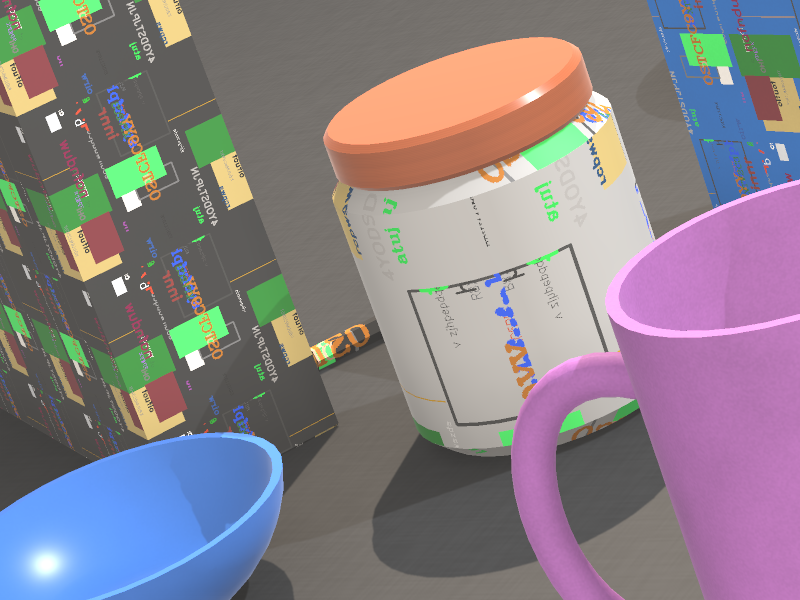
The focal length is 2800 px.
### I need the actual distance from the jar at pixel (488, 231) to the spot at (477, 184), not the on-screen one. Report lengths in millimeters. Just the number.
14

### Need depth of the spot at (400, 395) from the camera. Report lengths in millimeters. Just the number.
906

### The jar at pixel (488, 231) — depth in millimeters? Just the number.
797

### How far from the camera would you say the spot at (153, 286) is in millimeters? Just the number.
863

### Check which of the spot at (293, 273) and the spot at (74, 287) is farther from the camera.
spot at (293, 273)

### How far does the spot at (171, 291) lie from the point of view of this shot in millimeters? Just the number.
866

### Range to the spot at (477, 184) in millimeters? Just the number.
795

### The spot at (118, 517) is how far from the camera in millimeters? Just the number.
847

